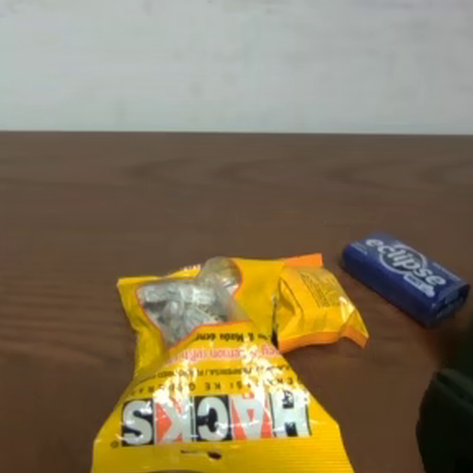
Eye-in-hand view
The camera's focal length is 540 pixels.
If the arm drove the camera straight at either of the yellow packet at pixel (219, 417) or the blue wrapper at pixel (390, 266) at the same speed, which would leave more time to stop before impact? Format: JSON -> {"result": "the blue wrapper"}
From the point of view of a person staring straight into this camera, is the blue wrapper toward their right or left? Format: JSON -> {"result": "left"}
Suppose each object is pasted where the other one was. Is the yellow packet at pixel (219, 417) now to the left or right of the blue wrapper? Format: JSON -> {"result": "right"}
